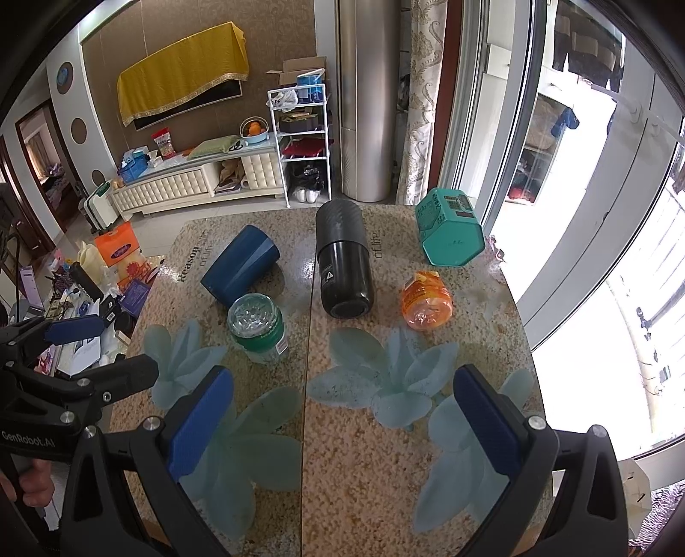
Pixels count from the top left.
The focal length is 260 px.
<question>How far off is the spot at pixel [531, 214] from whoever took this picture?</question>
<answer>153.8 centimetres</answer>
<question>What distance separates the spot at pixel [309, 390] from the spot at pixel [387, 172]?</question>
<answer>157.7 centimetres</answer>
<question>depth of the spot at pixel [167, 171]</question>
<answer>152.6 centimetres</answer>
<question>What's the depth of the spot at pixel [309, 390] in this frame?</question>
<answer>30.2 centimetres</answer>
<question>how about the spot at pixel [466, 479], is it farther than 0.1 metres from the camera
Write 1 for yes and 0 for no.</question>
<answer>1</answer>
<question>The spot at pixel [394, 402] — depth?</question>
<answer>29.0 centimetres</answer>
